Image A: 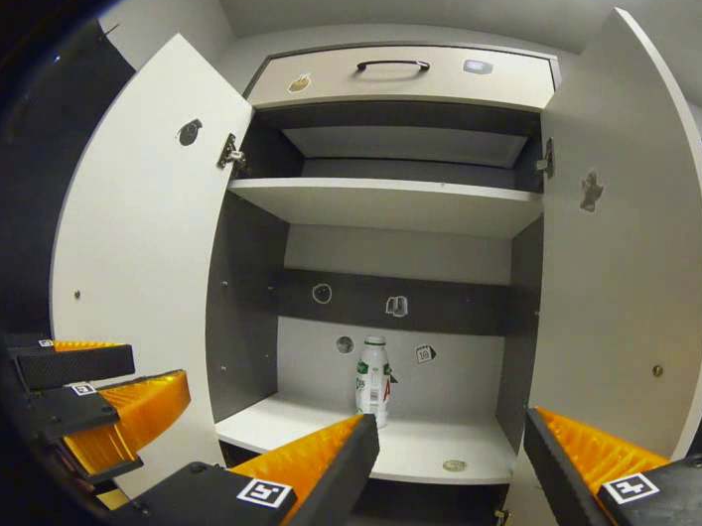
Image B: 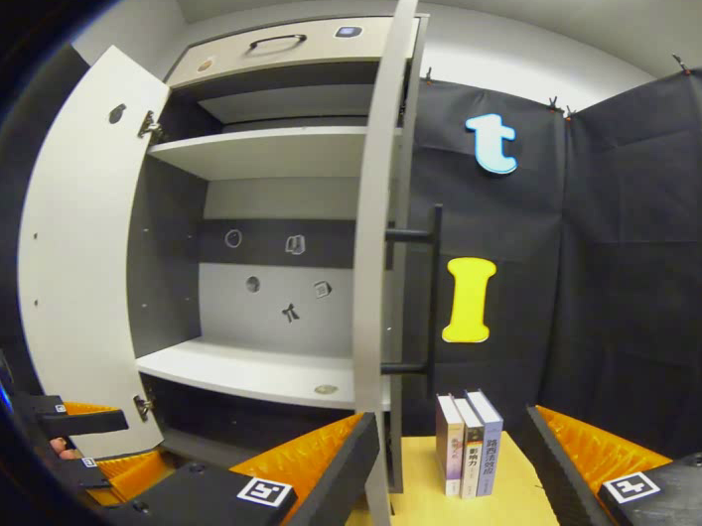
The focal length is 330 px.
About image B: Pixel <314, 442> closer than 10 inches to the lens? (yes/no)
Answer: Yes
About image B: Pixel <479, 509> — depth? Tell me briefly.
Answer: 16.5 inches.
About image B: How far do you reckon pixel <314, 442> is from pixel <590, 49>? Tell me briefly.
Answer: About 81.2 inches apart.
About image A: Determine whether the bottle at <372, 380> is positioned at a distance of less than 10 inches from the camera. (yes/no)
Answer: No
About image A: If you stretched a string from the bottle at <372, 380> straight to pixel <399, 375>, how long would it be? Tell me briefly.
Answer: Around 3.7 inches, point to point.
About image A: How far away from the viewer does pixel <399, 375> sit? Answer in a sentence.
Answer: It's 22.9 inches away.
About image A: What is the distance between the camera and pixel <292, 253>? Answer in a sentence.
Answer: Its depth is about 26.4 inches.
